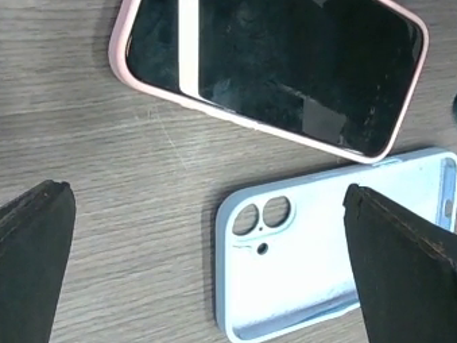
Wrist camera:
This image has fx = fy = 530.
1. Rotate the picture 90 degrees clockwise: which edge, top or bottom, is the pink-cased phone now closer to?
Top
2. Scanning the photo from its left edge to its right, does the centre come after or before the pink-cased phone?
After
